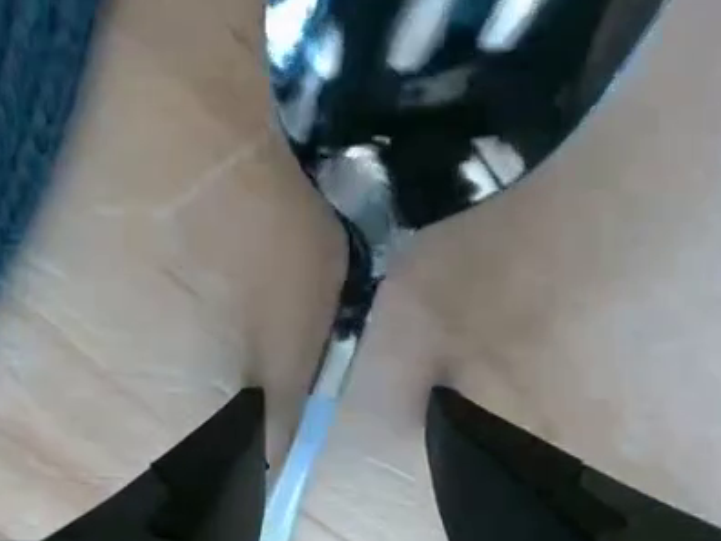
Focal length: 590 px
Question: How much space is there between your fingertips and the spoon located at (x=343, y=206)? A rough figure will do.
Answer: 4 cm.

